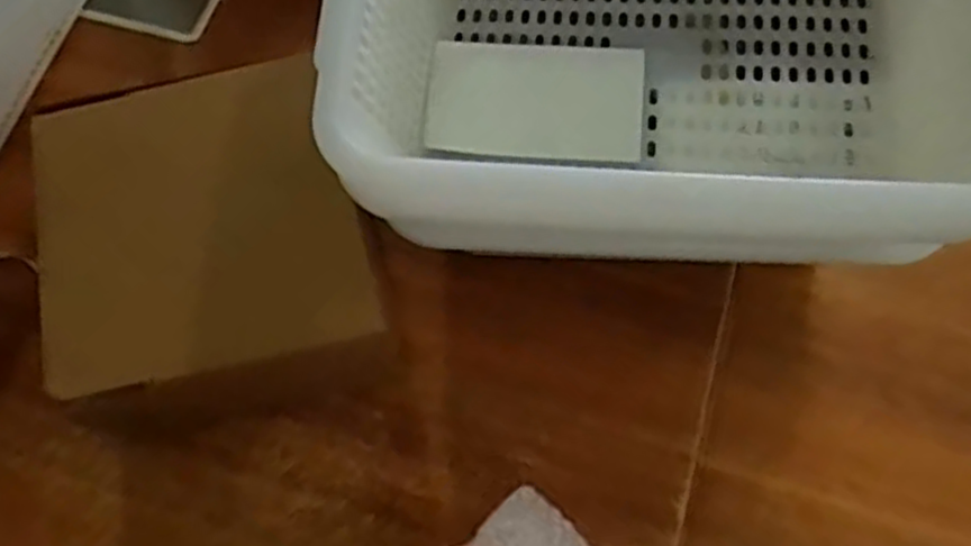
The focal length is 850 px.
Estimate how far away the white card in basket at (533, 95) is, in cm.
51.8
